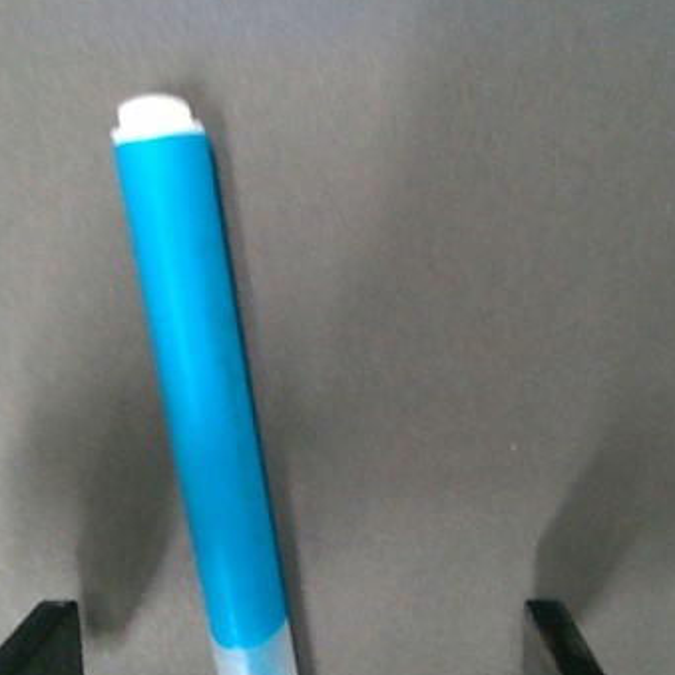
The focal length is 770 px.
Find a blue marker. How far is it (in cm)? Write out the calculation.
Position in the image: (202, 454)
Endpoints: (173, 459), (259, 442)
Apparent size = sqrt((259 - 173)^2 + (459 - 442)^2) = 88 px
True size: about 1.5 cm
Distance = focal length * true size / apparent size = 770 * 1.5 / 88 = 13.1 cm
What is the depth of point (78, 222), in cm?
13.7
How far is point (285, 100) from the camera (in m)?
0.133
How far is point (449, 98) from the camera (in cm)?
13.3
